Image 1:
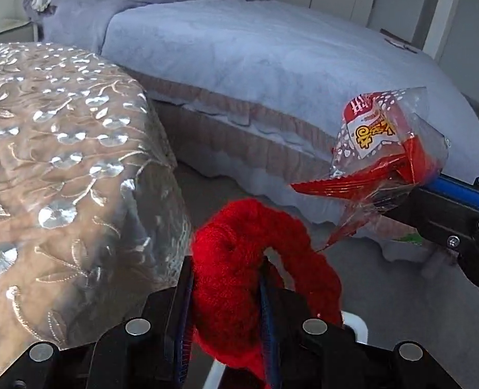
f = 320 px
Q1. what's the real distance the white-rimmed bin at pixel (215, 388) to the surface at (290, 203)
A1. It's about 0.719 m.

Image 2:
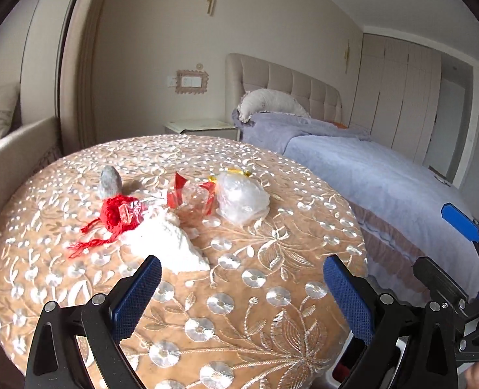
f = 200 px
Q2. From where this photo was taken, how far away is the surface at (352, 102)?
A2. Roughly 2.749 m.

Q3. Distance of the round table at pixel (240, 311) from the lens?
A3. The depth is 0.155 m.

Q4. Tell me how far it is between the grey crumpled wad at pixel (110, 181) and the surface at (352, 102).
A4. Just about 3.607 m.

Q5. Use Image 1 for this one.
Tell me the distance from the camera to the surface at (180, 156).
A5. The camera is 1.093 m from the surface at (180, 156).

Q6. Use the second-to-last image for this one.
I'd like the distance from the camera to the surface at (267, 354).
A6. Roughly 0.081 m from the viewpoint.

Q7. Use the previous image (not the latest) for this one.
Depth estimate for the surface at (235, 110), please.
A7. That's 0.892 m.

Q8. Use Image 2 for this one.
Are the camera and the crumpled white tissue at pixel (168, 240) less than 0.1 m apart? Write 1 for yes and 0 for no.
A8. 0

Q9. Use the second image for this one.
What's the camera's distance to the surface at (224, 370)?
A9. It's 0.105 m away.

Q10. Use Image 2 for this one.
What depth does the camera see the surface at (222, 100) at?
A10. It's roughly 1.579 m from the lens.

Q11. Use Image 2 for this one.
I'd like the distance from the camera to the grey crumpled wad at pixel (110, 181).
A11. Maybe 0.258 m.

